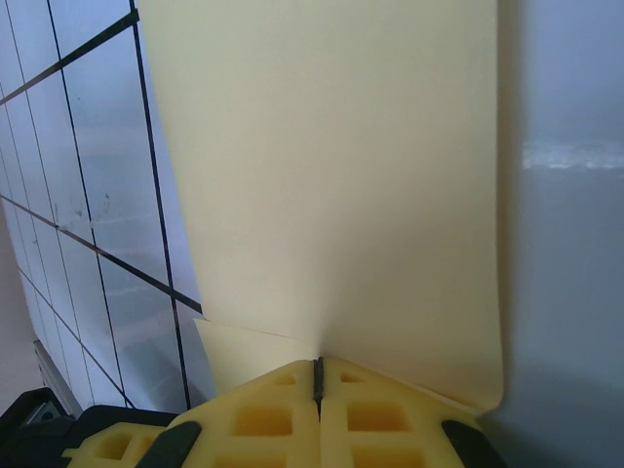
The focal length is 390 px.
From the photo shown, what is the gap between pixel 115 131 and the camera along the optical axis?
0.162 m

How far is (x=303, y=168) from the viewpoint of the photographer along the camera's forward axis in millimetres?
86

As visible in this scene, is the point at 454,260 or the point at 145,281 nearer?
the point at 454,260

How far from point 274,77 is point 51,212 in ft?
0.925

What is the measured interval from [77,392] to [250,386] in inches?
16.17

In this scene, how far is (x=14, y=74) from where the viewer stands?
0.929 feet

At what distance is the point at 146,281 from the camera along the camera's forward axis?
0.174 metres

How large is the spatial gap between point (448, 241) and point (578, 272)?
0.74 inches

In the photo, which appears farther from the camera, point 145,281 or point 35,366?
point 35,366

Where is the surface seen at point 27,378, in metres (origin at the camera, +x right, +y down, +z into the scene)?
(-0.441, 0.218, 0.592)

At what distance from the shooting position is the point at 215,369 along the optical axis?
0.141m

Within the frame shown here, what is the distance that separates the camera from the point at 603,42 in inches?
1.78

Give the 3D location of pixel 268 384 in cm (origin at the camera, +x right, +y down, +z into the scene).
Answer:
(-0.9, 2.9, 7.6)

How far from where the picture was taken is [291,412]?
0.067 m

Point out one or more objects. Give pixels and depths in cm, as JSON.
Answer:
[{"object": "paper", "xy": [331, 175], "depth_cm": 8.0}]

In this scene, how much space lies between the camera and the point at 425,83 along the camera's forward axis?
0.062 metres

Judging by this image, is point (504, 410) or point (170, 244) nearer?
point (504, 410)

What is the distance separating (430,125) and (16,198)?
0.485 metres
